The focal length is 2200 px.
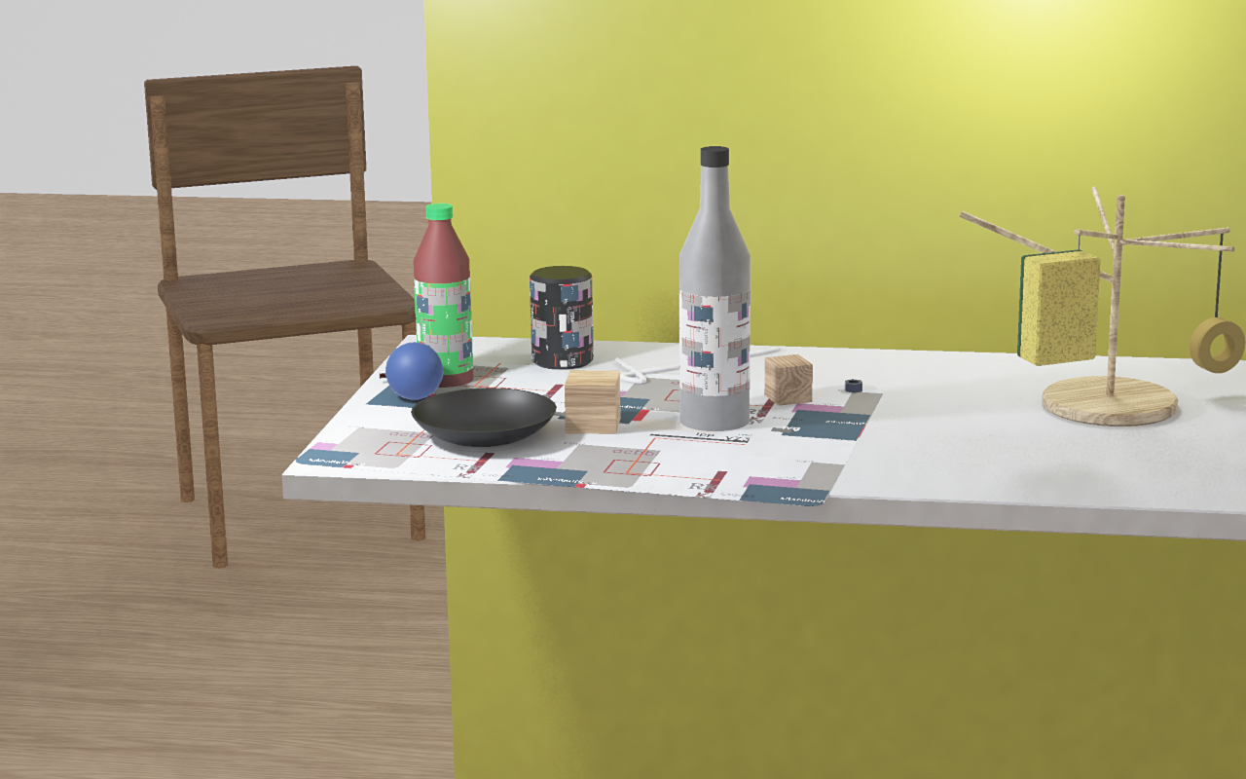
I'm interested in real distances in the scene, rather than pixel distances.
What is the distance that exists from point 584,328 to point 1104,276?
0.60m

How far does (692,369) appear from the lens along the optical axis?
2.36 meters

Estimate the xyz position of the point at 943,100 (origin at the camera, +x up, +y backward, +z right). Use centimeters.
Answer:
(36.2, -275.3, 40.2)

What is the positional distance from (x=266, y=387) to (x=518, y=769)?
2.22 metres

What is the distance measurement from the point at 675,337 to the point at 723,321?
569 mm

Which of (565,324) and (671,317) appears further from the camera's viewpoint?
(671,317)

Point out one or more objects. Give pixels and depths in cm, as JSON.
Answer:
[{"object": "block", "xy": [787, 380], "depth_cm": 244.5}, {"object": "bottle", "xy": [444, 296], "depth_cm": 250.1}]

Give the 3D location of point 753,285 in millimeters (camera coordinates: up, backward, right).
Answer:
(135, -2862, 171)

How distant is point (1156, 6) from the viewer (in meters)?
2.68

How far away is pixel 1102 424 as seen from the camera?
2366mm

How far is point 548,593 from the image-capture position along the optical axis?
303.8 cm

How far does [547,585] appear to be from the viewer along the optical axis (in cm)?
303.4

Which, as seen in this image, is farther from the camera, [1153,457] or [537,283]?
[537,283]

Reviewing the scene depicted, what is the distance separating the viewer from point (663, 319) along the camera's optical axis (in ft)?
9.50

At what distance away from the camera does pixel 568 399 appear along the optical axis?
7.727 feet

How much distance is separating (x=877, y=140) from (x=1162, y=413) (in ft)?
1.94

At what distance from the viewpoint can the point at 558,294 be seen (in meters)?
2.56

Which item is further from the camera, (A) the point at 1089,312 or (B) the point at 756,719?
(B) the point at 756,719
